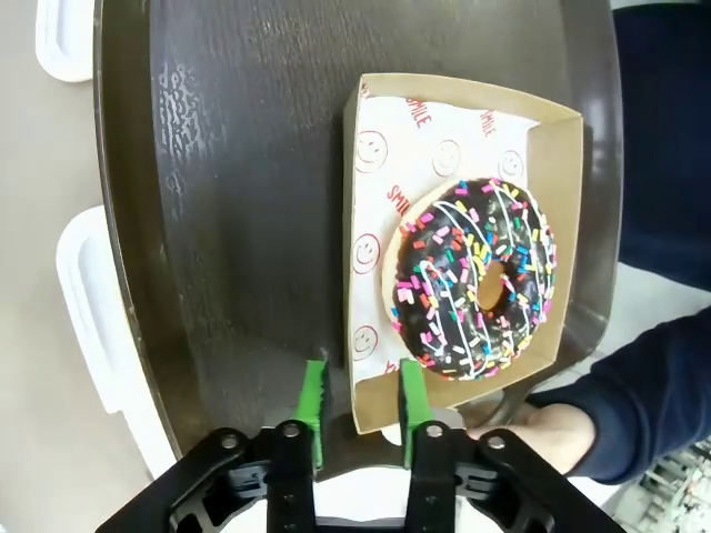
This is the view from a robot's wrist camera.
| more distant: the surface at x=136, y=420 or the surface at x=84, y=274 | The surface at x=136, y=420. |
| the surface at x=199, y=466 distance to camera | 9.2 centimeters. |
| depth of the surface at x=111, y=472 | 34.1 centimeters. |
| lens-to-surface at x=669, y=472 distance | 356.7 centimeters. |
